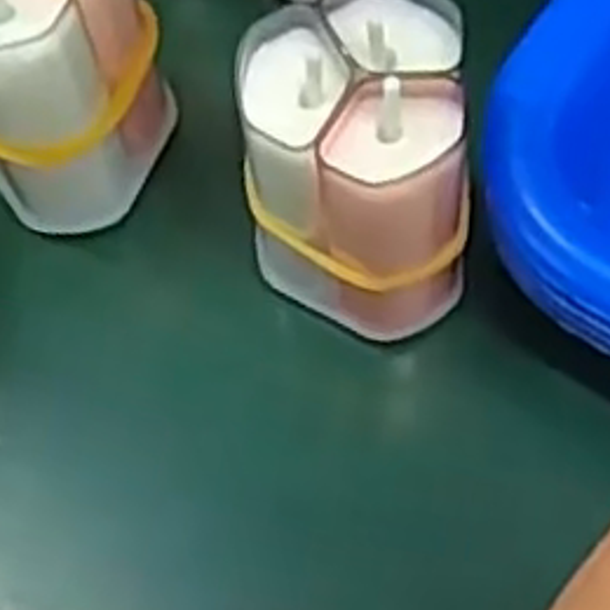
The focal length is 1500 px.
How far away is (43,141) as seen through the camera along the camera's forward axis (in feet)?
0.799

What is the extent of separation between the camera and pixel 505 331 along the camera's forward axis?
0.271 m

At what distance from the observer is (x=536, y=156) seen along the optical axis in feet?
0.774

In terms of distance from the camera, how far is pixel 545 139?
9.33 inches

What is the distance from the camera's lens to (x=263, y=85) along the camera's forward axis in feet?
0.721

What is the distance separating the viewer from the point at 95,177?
268 mm

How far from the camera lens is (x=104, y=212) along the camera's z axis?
0.893 ft

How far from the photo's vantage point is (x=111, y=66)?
246 mm

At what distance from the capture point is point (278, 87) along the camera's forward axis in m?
0.220
